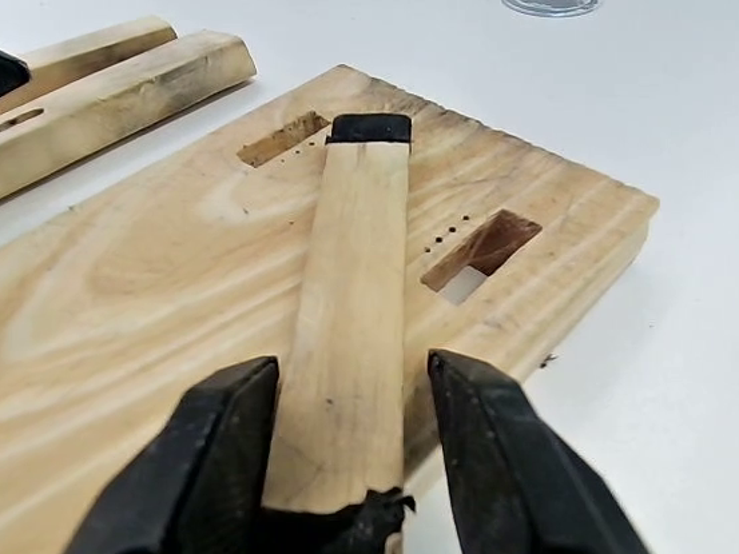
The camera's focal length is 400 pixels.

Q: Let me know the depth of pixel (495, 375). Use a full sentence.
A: Measured from the camera, pixel (495, 375) is 78mm away.
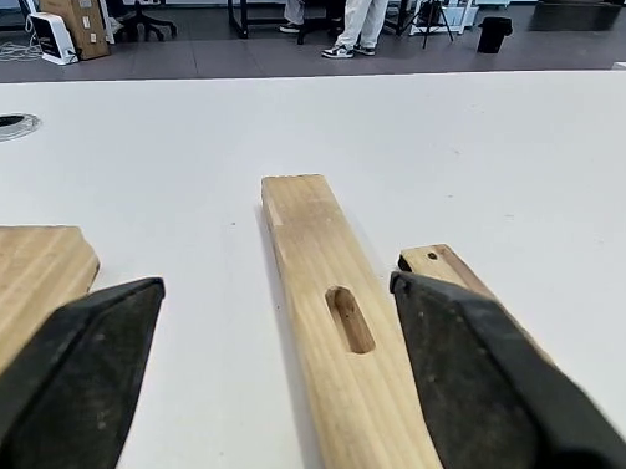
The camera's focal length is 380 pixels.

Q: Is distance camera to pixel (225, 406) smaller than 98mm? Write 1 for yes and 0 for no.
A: 0
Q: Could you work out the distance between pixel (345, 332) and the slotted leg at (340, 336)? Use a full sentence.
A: Between pixel (345, 332) and the slotted leg at (340, 336), the distance is 6mm.
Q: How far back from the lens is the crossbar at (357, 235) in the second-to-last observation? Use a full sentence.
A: The distance from the camera to the crossbar at (357, 235) in the second-to-last observation comes out to 121mm.
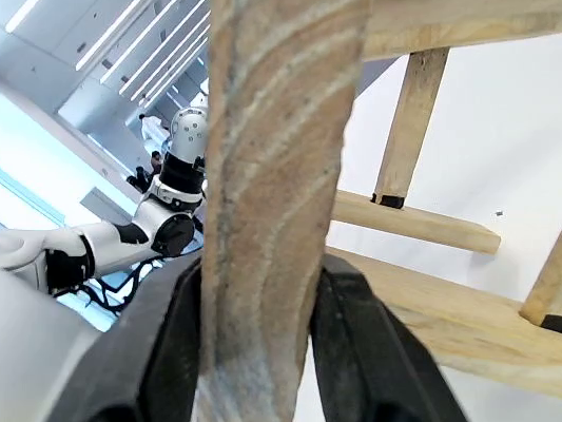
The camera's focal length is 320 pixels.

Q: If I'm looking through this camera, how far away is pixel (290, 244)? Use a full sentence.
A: The depth of pixel (290, 244) is 71mm.
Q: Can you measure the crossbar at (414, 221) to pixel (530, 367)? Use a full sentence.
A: As the crow flies, the crossbar at (414, 221) to pixel (530, 367) is 134mm.
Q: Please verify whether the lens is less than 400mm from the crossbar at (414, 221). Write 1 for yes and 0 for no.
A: 1
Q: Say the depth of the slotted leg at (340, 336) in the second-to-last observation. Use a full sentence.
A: The slotted leg at (340, 336) in the second-to-last observation has a depth from the camera of 146mm.
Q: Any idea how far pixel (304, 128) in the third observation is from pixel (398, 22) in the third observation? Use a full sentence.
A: From pixel (304, 128) in the third observation to pixel (398, 22) in the third observation it is 48mm.
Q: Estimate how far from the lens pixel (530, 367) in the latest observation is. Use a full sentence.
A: Pixel (530, 367) in the latest observation sits 109mm from the camera.
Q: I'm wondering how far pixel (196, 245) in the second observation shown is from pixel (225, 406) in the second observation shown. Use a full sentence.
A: The real-world distance between pixel (225, 406) in the second observation shown and pixel (196, 245) in the second observation shown is approximately 92mm.
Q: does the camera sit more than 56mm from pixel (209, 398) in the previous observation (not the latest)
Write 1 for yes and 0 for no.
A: 1
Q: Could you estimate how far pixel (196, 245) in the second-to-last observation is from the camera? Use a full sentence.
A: The depth of pixel (196, 245) in the second-to-last observation is 197mm.
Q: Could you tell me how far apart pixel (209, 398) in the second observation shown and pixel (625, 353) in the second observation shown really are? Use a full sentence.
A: The estimated distance from pixel (625, 353) in the second observation shown to pixel (209, 398) in the second observation shown is 175mm.
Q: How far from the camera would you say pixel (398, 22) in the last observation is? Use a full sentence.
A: The range from the camera to pixel (398, 22) in the last observation is 90mm.
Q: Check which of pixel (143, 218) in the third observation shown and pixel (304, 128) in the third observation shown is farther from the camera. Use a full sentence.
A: Of the two, pixel (143, 218) in the third observation shown and pixel (304, 128) in the third observation shown, the farther is pixel (143, 218) in the third observation shown.
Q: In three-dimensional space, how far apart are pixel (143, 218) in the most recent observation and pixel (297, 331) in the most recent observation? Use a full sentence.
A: Pixel (143, 218) in the most recent observation and pixel (297, 331) in the most recent observation sit about 400mm from each other.
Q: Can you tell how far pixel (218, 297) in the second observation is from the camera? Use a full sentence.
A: In camera coordinates, pixel (218, 297) in the second observation has a depth of 169mm.
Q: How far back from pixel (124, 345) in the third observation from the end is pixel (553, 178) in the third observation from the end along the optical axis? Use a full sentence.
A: Measured from the camera, pixel (553, 178) in the third observation from the end sits behind pixel (124, 345) in the third observation from the end by 33mm.
